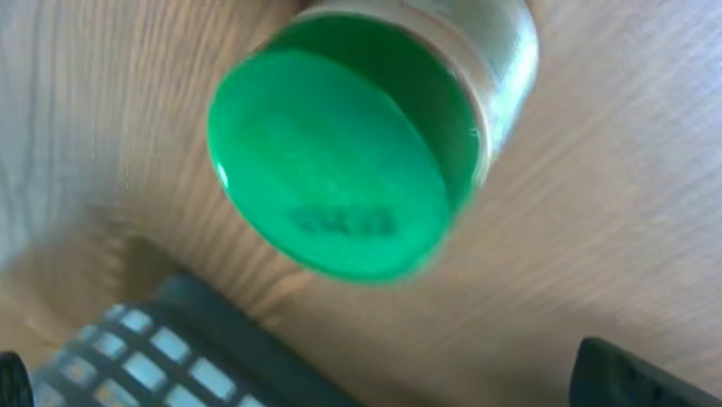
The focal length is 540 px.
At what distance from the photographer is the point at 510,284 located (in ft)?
0.781

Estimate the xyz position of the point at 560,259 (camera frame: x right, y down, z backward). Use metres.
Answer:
(0.076, 0.022, -0.219)

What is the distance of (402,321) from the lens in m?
0.286

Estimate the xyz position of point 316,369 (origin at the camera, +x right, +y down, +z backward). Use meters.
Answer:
(-0.030, 0.110, -0.359)

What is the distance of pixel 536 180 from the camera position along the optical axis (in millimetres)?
203

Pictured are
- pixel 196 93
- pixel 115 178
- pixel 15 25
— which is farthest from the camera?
pixel 115 178

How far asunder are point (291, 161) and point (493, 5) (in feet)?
0.231

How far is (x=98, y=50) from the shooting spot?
0.271 meters

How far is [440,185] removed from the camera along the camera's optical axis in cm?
11.5

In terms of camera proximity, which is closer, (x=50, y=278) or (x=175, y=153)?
(x=175, y=153)

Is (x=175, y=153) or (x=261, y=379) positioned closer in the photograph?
(x=175, y=153)

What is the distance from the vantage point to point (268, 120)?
0.408 feet

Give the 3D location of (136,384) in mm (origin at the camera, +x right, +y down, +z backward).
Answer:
(-128, 104, -295)

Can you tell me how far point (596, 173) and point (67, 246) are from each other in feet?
1.399

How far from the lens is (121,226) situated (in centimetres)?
37.5

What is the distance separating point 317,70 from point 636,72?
105mm

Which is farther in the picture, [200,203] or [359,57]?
[200,203]

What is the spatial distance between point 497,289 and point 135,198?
233mm

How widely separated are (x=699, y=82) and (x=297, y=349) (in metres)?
0.271

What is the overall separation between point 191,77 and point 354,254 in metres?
0.156

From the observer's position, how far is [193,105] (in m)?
0.263

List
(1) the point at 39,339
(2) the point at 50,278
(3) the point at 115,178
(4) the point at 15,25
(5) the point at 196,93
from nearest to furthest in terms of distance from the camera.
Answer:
(5) the point at 196,93 < (4) the point at 15,25 < (3) the point at 115,178 < (2) the point at 50,278 < (1) the point at 39,339

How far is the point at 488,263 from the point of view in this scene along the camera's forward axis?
0.236 metres
